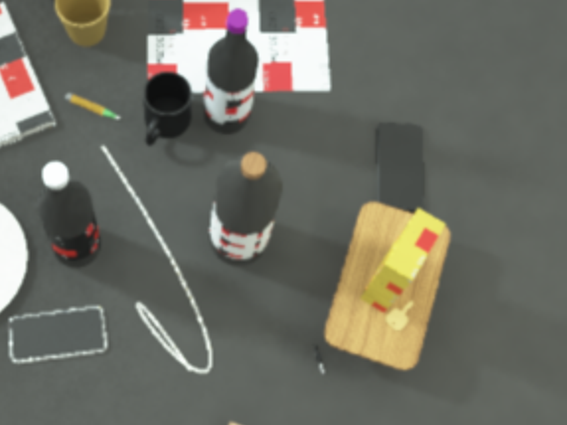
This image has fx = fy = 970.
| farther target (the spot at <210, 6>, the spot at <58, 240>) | The spot at <210, 6> |
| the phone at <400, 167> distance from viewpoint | 5 feet |
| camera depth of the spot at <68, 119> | 5 feet |
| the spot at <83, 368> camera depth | 5 feet |
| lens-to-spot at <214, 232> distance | 5 feet |
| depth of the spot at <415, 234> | 4 feet |
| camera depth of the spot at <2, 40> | 5 feet |
